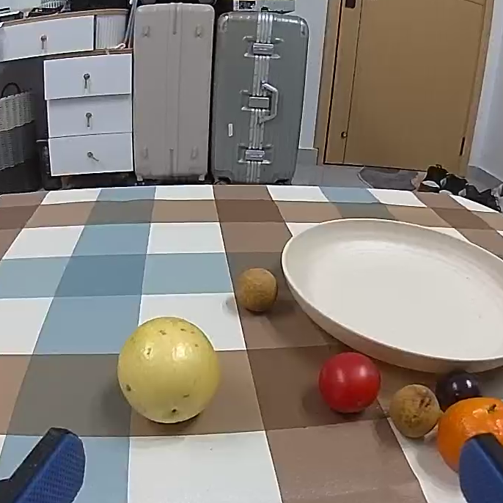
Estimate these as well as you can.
direction to move the pale yellow round fruit at (168, 368) to reach the empty cream plate at (412, 292), left or right: right
To reach the pale yellow round fruit at (168, 368), the small brown fruit at (257, 289) would have to move horizontally in the image, toward the left.
In image terms, the vertical direction the small brown fruit at (257, 289) must move to reach the pale yellow round fruit at (168, 368) is down.
the pale yellow round fruit at (168, 368) is the destination; in depth from the camera, the small brown fruit at (257, 289) goes closer
Relative to the empty cream plate at (412, 292), the pale yellow round fruit at (168, 368) in camera depth is closer.
